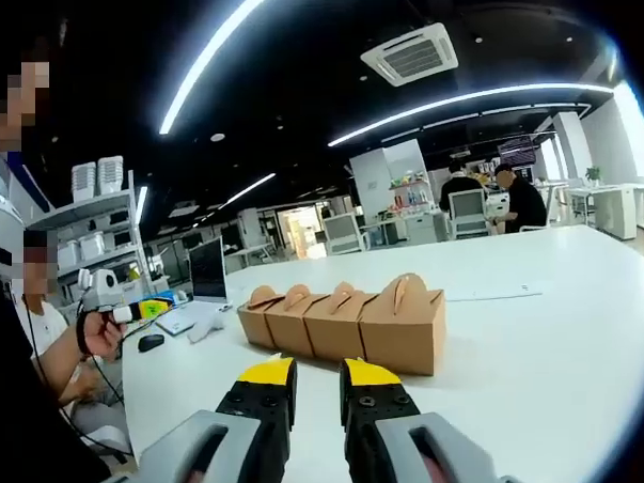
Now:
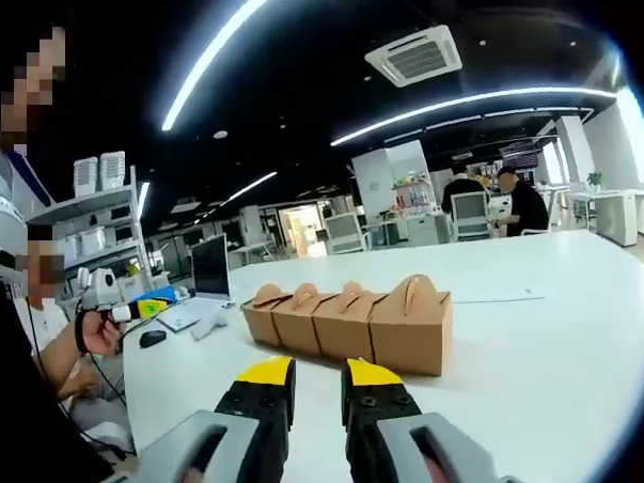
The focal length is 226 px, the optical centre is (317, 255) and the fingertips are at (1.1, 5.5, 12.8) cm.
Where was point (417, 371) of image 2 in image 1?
[408, 370]
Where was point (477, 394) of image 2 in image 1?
[471, 394]
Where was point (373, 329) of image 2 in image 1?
[363, 329]
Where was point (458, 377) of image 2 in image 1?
[453, 375]
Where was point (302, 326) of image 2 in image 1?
[295, 327]
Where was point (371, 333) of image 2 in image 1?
[361, 333]
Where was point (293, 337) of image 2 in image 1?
[285, 338]
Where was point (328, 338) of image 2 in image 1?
[319, 338]
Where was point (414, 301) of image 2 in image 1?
[404, 300]
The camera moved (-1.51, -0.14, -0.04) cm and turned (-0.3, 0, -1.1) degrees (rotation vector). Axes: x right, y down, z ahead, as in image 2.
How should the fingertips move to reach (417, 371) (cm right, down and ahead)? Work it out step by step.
Match in image 1: (408, 370)
Lens distortion: too large to triangulate
Depth ≈ 24.7 cm
Right of the camera ≈ 13.0 cm
Down from the camera ≈ 15.3 cm
From the fingertips = (right, down, depth) − fingertips = (13.0, 15.3, 24.7) − (1.1, 5.5, 12.8) = (11.9, 9.8, 11.9) cm
Between the fingers? no
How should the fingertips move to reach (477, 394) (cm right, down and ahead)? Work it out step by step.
Match in image 1: (471, 394)
Lens distortion: too large to triangulate
Depth ≈ 16.9 cm
Right of the camera ≈ 18.1 cm
Down from the camera ≈ 15.8 cm
From the fingertips = (right, down, depth) − fingertips = (18.1, 15.8, 16.9) − (1.1, 5.5, 12.8) = (17.0, 10.3, 4.1) cm
Between the fingers? no
